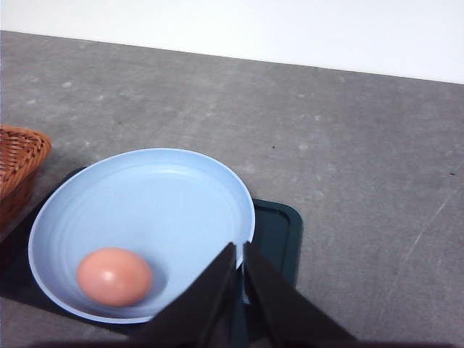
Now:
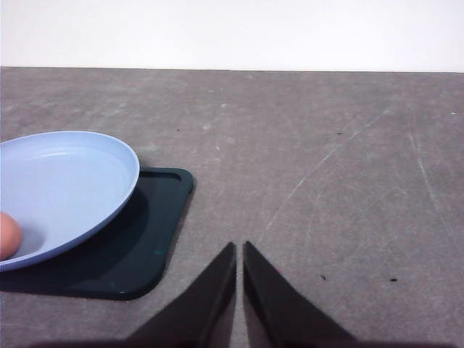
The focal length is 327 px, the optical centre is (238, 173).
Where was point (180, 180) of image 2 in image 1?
[288, 221]
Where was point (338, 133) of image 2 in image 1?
[452, 174]
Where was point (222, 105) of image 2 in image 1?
[316, 117]
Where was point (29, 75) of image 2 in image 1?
[113, 54]
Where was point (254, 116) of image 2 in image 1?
[353, 137]
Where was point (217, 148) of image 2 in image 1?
[319, 178]
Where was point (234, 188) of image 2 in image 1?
[344, 236]
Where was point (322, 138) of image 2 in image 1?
[433, 178]
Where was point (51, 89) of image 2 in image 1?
[138, 77]
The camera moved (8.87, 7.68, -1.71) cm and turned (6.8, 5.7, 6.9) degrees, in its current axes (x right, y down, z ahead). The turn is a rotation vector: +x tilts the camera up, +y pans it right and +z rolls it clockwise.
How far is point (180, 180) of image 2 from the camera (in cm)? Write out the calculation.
Match in image 1: (288, 221)
Lens distortion: small
With the camera's turn undone = (288, 221) rotated by (-6.8, -5.7, -6.9) degrees = (264, 256)
Shift in x = 264 - 180 = 84 px
Pixels from centre = 264 - 238 = 26 px
Depth = (focal length * move right - pixels from centre * move ahead) / shift = (327 * 8.87 - 26 * (-1.71)) / 84 = (2900.49 - (-44.46)) / 84 = 2944.95 / 84 = 35.1 cm
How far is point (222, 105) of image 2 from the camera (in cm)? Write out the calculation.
Match in image 1: (316, 117)
Lens distortion: small
With the camera's turn undone = (316, 117) rotated by (-6.8, -5.7, -6.9) degrees = (277, 150)
Shift in x = 277 - 222 = 55 px
Pixels from centre = 277 - 238 = 39 px
Depth = (focal length * move right - pixels from centre * move ahead) / shift = (327 * 8.87 - 39 * (-1.71)) / 55 = (2900.49 - (-66.69)) / 55 = 2967.18 / 55 = 53.9 cm
